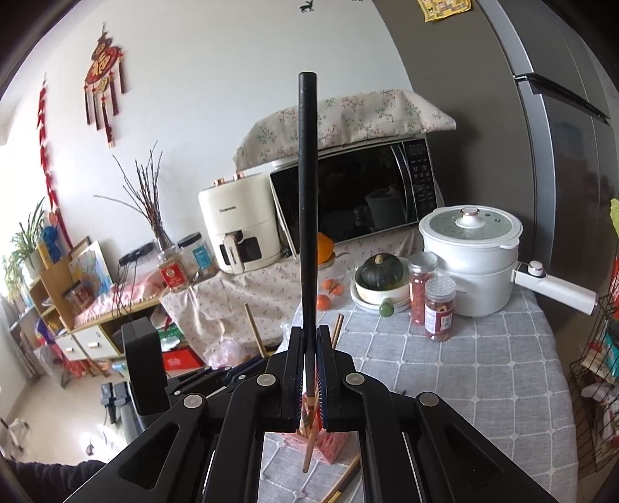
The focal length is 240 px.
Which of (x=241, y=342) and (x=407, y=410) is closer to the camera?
(x=407, y=410)

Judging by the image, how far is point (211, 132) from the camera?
76.0 cm

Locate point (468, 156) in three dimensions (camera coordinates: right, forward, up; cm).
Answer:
(50.1, 57.3, 36.8)

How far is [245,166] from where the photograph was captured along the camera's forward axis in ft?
1.629

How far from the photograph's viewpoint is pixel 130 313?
2.553ft

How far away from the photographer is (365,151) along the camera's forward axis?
543 mm

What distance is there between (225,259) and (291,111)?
18.93 inches

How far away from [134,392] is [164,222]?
0.996 meters

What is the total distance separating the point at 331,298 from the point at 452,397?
399 millimetres

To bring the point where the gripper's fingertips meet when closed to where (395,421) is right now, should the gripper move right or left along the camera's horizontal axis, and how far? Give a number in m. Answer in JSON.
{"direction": "right", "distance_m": 0.022}

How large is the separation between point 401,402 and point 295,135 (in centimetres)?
57.5

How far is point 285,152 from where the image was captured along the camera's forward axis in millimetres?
506

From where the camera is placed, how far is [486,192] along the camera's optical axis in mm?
554

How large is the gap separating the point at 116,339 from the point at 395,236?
4.212 feet

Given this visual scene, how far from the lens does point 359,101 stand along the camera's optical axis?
0.469 metres

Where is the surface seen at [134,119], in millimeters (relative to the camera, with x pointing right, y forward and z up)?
(-796, 677, 686)

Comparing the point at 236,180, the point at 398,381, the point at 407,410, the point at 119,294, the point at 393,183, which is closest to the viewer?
the point at 407,410

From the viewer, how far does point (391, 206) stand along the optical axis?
2.027ft

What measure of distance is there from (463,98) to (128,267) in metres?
1.454

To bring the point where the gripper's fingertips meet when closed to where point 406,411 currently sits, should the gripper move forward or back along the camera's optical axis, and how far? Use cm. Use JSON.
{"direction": "back", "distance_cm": 6.8}

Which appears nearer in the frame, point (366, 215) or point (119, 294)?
point (366, 215)

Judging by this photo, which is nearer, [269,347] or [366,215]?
[366,215]

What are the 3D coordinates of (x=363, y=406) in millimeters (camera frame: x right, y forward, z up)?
(15, 62, -40)

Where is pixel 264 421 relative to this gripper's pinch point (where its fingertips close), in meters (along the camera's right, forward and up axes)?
(-0.015, -0.068, -0.009)

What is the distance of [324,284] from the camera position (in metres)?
0.644

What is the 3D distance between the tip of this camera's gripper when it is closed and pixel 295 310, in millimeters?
655

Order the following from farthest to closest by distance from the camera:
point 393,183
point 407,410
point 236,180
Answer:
point 236,180, point 393,183, point 407,410
